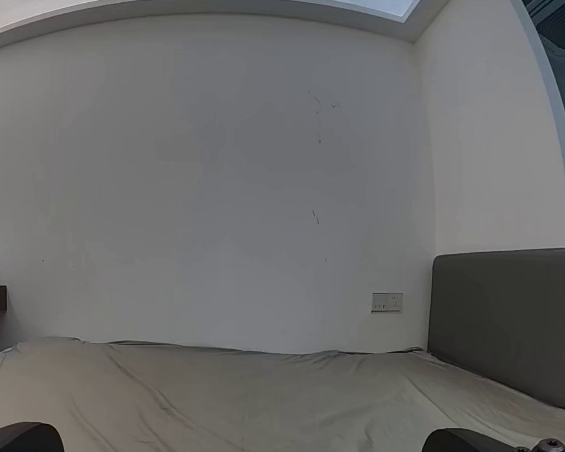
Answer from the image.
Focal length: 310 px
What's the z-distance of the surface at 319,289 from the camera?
Roughly 1.5 m.
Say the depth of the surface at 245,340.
Somewhere near 1.4 m.
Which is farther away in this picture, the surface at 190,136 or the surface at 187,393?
The surface at 190,136 is the farther one.
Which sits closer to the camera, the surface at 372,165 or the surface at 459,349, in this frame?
That's the surface at 459,349.
